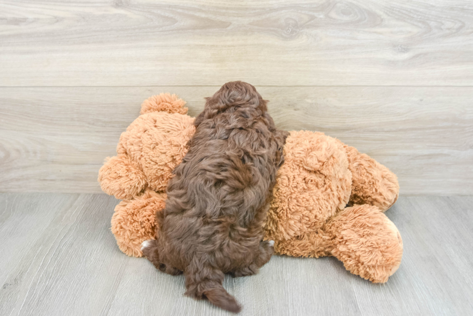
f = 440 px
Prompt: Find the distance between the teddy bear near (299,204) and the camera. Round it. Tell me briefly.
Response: From the viewpoint of this photo, the teddy bear near (299,204) is 23 in away.

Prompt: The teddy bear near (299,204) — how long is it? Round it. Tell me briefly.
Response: The longest visible dimension of the teddy bear near (299,204) is 16 in.

